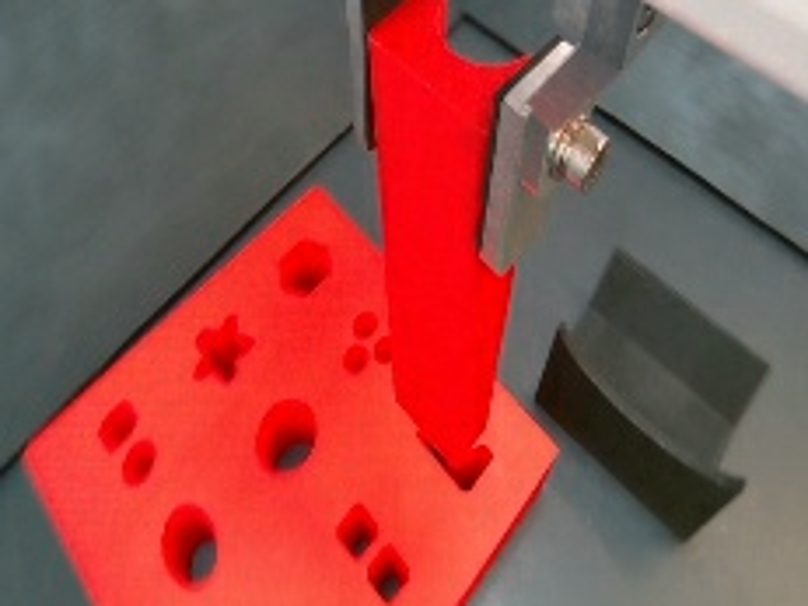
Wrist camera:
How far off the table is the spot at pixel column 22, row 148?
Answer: 9.8 centimeters
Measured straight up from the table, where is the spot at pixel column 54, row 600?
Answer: 0.0 centimeters
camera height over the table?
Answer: 36.0 centimeters
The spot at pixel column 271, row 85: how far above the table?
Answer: 5.2 centimeters
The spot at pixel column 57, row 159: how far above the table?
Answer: 8.6 centimeters
